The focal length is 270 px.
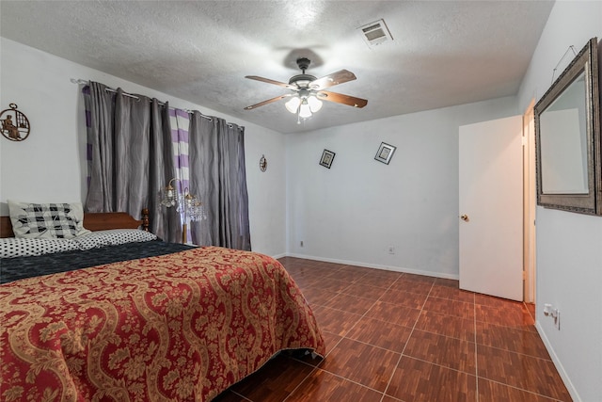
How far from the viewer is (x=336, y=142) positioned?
4656mm

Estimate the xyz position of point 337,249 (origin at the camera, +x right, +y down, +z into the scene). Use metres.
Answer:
(0.64, 0.85, 4.71)

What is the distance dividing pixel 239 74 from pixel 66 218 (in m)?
2.02

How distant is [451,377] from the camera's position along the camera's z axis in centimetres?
169

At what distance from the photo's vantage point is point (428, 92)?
3201 mm

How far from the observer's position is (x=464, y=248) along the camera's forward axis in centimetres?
322

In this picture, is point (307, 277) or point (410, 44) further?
point (307, 277)

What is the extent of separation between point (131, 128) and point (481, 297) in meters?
4.23

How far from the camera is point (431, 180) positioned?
151 inches

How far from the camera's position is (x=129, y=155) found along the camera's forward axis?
2.79 m

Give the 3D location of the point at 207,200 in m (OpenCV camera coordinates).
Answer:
(-1.27, -0.01, 3.63)

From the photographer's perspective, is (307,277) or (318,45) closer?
(318,45)

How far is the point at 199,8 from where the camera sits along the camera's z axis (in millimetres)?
1777

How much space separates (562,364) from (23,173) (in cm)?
413

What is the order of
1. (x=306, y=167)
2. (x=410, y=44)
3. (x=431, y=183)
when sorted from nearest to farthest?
(x=410, y=44), (x=431, y=183), (x=306, y=167)

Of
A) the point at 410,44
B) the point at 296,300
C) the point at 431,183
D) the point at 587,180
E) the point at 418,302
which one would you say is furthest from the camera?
the point at 431,183

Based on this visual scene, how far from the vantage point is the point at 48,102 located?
2332 millimetres

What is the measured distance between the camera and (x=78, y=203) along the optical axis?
2416mm

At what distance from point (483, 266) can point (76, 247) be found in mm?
4002

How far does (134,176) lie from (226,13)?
1.88 meters

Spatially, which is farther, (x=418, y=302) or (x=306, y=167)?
(x=306, y=167)

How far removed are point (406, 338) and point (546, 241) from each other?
4.23ft

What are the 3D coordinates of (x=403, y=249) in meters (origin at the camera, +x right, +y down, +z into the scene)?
(1.55, 0.73, 4.07)
